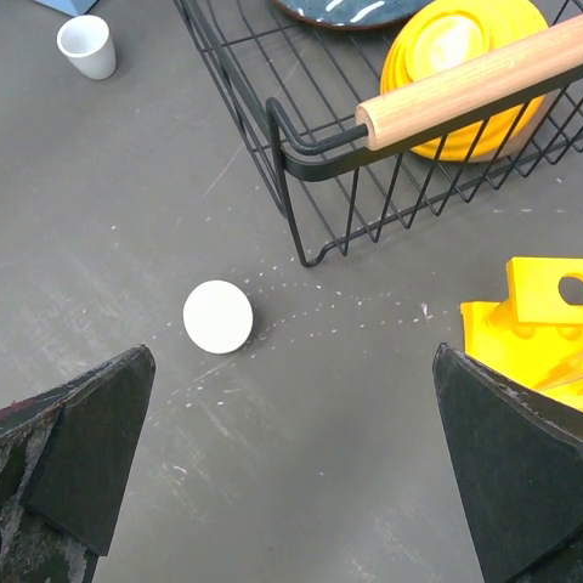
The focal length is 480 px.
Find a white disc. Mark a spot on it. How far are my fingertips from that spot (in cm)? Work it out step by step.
Where the fingertips would meet: pixel (292, 360), depth ≈ 14.9 cm
White disc: pixel (216, 310), depth ≈ 34.4 cm
Ahead = object depth − fingertip depth = 34.4 − 14.9 = 19.5 cm
Right of the fingertips ≈ -6.0 cm
Down from the fingertips ≈ -0.9 cm
Straight-line distance = √(ahead² + right² + down²) = √(19.5² + (-6.0)² + (-0.9)²) = 20.4 cm
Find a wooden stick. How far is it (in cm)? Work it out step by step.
Pixel: (424, 103)
Opposite edges: (516, 41), (533, 84)
Apparent span = √((533 − 516)² + (84 − 41)²) = 46 px
True span ≈ 1.8 cm
Distance = focal length × true span ÷ apparent span = 480 × 1.8 ÷ 46 = 18.8 cm
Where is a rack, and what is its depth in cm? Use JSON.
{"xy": [327, 142], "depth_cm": 18.1}
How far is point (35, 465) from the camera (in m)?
0.09
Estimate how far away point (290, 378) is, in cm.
34.3
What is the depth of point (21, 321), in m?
0.36
